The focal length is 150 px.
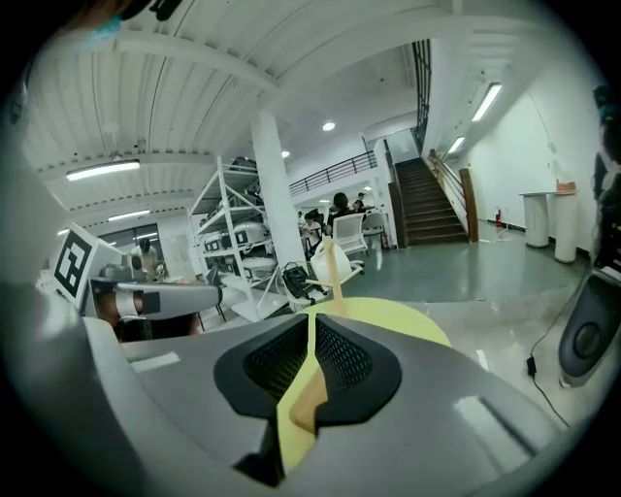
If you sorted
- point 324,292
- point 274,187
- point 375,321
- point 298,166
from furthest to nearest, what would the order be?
point 298,166 → point 274,187 → point 324,292 → point 375,321

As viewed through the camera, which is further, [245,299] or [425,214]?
[425,214]

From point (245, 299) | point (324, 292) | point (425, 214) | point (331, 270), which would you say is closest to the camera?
point (331, 270)

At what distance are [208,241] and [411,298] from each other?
8.597ft

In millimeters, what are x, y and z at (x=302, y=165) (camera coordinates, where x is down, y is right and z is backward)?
(-4101, -456, -7273)

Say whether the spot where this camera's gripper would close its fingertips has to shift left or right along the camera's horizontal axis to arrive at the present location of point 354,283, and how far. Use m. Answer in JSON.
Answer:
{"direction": "right", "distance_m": 0.533}

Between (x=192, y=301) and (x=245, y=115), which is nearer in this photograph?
(x=192, y=301)

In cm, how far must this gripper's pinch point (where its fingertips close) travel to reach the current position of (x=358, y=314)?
49.2

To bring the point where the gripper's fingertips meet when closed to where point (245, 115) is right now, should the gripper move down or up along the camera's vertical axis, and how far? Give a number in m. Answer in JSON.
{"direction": "up", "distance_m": 1.771}

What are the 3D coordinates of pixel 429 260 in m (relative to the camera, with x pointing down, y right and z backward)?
(0.257, 1.667, -1.725)

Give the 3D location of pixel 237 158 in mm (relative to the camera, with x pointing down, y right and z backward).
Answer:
(-967, -849, -1454)

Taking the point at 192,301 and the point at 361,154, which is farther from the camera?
the point at 361,154

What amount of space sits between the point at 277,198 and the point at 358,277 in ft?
4.53

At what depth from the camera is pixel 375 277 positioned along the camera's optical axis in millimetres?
1712

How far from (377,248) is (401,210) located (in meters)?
0.90

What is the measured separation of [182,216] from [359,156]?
7.47 m

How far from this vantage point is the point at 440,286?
1125 millimetres

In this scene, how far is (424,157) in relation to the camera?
3878 millimetres

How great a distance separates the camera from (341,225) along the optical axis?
1.75 meters

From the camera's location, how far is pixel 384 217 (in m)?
2.62

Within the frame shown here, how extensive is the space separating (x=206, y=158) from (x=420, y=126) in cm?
627.2

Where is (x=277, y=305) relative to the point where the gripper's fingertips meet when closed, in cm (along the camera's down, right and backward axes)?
(75.0, -41.2, -165.4)

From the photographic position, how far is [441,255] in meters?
1.73

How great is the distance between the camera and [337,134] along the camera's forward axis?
5394 mm

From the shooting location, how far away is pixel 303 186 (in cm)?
747.1

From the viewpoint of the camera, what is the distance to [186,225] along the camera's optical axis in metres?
4.37

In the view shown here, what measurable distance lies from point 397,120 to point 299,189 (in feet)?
19.09
